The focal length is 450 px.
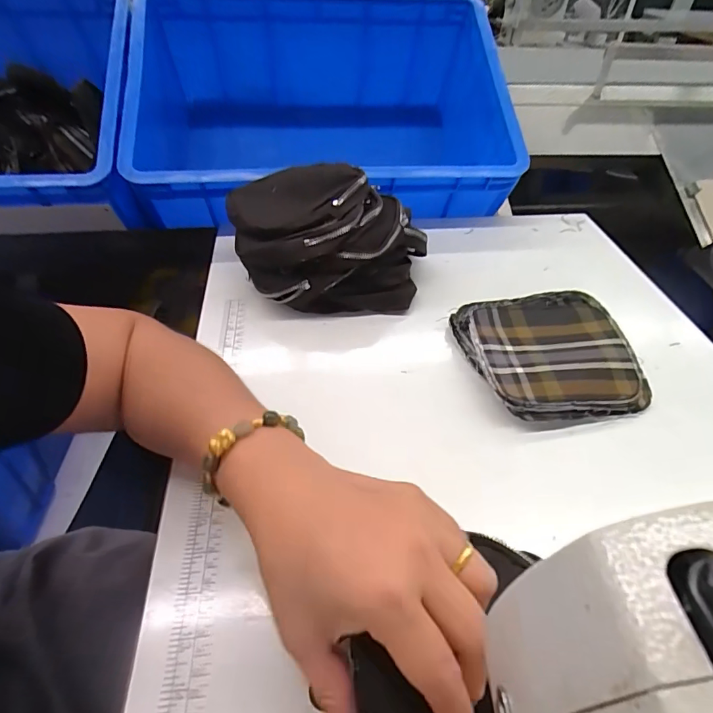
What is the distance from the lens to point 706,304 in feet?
3.769

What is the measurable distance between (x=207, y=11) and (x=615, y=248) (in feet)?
2.214

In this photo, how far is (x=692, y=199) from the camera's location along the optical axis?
847 millimetres

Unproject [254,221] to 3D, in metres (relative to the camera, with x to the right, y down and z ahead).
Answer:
(-0.106, -0.140, 0.465)

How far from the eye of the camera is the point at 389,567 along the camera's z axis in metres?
0.193

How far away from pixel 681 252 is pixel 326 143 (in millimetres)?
999

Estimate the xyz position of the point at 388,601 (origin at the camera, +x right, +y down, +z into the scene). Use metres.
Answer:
(0.013, 0.101, 0.185)

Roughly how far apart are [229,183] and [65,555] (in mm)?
434

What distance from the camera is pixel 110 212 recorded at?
562 millimetres

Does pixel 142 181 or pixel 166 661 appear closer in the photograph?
pixel 166 661

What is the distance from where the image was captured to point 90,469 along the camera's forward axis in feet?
2.365

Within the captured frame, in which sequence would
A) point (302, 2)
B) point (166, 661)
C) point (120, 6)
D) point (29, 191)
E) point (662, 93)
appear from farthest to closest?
point (662, 93) → point (302, 2) → point (120, 6) → point (29, 191) → point (166, 661)

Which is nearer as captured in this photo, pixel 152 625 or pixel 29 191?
pixel 152 625

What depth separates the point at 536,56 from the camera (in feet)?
4.218

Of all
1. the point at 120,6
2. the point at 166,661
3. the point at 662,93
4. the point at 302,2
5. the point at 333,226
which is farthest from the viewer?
the point at 662,93

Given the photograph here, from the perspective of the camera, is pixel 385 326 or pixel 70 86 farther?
pixel 70 86

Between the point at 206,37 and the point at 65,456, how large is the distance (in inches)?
27.28

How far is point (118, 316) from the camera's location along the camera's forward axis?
0.348 meters

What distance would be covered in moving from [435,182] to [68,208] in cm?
46.4

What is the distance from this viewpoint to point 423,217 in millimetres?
654

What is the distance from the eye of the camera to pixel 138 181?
1.741 ft

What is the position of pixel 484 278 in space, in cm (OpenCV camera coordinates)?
(16.0, -9.7, 55.9)

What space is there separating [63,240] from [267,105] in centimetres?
43.7
